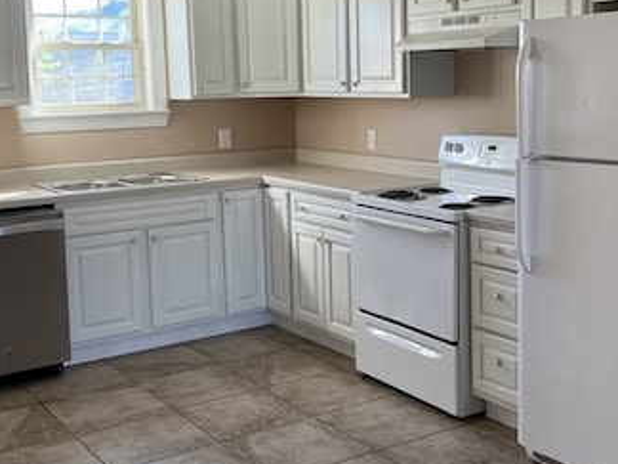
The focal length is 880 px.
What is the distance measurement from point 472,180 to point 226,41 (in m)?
1.76

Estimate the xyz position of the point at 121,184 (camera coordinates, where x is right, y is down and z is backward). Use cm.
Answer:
(-105, -27, -489)

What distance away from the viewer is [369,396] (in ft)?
13.4

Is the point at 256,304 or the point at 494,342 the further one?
the point at 256,304

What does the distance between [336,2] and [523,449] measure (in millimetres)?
2508

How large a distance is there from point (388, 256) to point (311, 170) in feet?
4.41

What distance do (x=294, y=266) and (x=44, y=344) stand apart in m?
1.35

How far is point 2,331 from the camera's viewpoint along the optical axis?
4.23 metres

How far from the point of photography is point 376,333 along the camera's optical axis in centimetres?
412

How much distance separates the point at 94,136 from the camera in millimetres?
5063

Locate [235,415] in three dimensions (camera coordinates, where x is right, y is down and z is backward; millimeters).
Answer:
(-321, 798, -3907)

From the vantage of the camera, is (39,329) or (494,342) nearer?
(494,342)

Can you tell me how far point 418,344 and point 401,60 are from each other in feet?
4.61

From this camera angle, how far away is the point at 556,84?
9.71 ft

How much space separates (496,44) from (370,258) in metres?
1.12

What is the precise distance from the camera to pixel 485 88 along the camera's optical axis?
168 inches

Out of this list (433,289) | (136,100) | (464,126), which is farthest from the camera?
(136,100)

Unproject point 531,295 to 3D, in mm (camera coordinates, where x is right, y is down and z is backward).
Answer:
(802, 225, -3176)

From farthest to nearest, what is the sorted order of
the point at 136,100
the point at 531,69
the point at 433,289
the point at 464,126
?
the point at 136,100
the point at 464,126
the point at 433,289
the point at 531,69

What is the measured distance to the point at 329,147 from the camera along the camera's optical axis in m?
5.48

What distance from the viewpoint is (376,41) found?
444cm

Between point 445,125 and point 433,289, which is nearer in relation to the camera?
point 433,289

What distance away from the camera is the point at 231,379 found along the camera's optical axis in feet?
14.3
